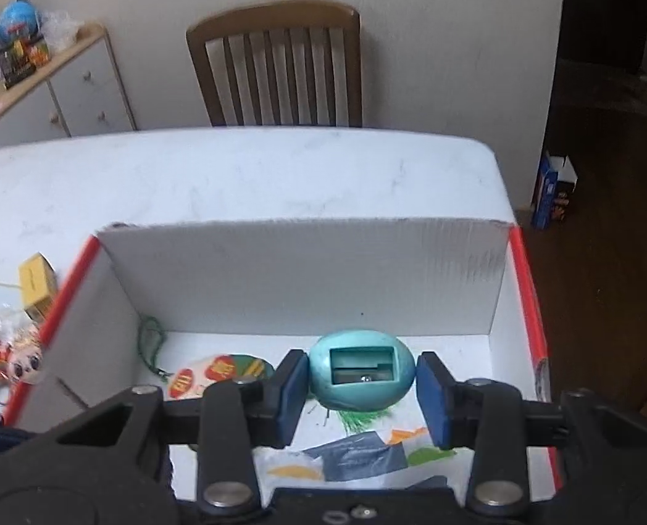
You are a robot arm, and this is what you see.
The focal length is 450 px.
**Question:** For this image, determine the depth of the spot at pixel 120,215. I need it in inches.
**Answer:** Measured from the camera, the spot at pixel 120,215 is 19.4 inches away.

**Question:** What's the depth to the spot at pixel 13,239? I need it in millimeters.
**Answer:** From where the picture was taken, the spot at pixel 13,239 is about 496 millimeters away.

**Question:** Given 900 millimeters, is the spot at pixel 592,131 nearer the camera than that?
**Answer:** No.

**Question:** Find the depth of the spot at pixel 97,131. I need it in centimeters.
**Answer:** The distance between the lens and the spot at pixel 97,131 is 119.6 centimeters.

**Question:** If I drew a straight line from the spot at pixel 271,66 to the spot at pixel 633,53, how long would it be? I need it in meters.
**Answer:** The spot at pixel 271,66 and the spot at pixel 633,53 are 2.426 meters apart.

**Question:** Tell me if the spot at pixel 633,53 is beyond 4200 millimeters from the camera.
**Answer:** No.

